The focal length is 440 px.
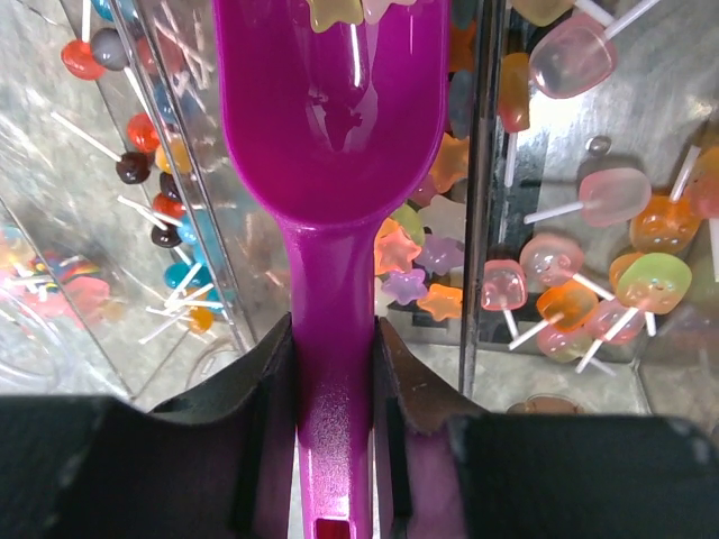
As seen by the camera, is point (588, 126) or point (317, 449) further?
point (588, 126)

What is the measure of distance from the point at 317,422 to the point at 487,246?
0.330ft

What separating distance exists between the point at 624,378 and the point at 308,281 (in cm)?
18.1

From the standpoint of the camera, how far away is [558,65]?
0.128 meters

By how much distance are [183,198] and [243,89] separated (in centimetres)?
8.5

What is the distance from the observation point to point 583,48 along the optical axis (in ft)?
0.404

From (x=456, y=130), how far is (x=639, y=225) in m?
0.074

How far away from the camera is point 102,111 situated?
188mm

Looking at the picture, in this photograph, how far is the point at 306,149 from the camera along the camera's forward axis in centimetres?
12.5

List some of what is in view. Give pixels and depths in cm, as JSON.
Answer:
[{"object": "scoop", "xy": [338, 135], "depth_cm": 12.6}]

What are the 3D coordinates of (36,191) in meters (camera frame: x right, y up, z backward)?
(-0.169, 0.043, -0.229)

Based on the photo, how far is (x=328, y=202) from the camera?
0.380 ft

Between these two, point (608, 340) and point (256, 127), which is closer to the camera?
point (256, 127)

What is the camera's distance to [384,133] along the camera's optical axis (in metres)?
0.120

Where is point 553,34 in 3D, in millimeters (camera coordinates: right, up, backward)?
(55, 68, -123)

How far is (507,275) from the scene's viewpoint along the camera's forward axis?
181mm

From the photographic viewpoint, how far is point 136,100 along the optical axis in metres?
0.180
